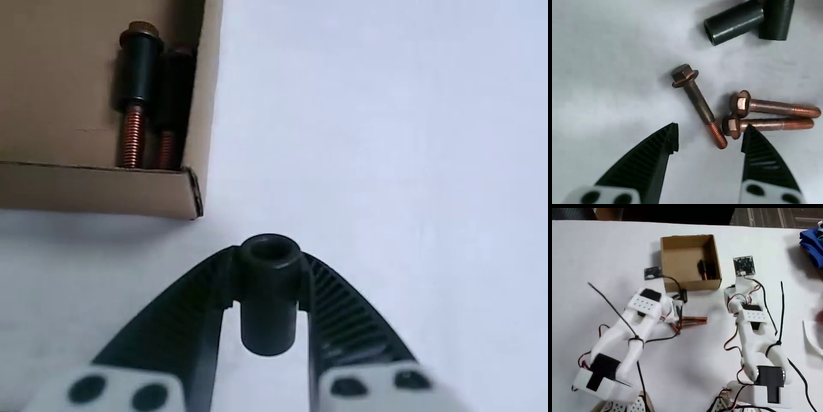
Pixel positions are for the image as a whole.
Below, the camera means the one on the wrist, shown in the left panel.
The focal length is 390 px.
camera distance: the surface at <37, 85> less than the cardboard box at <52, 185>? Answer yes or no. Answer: No
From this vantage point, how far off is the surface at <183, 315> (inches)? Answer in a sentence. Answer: The surface at <183, 315> lies at roughly 3.8 in from the camera.
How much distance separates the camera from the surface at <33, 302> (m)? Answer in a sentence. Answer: Relative to the camera, the surface at <33, 302> sits at a depth of 0.160 m.
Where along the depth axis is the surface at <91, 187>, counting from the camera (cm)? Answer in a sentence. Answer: From where the picture was taken, the surface at <91, 187> is about 15.2 cm away.
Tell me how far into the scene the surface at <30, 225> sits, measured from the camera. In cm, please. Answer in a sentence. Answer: From where the picture was taken, the surface at <30, 225> is about 16.9 cm away.
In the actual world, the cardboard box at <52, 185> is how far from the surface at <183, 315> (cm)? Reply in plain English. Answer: Straight-line distance, the cardboard box at <52, 185> to the surface at <183, 315>: 9.0 cm.
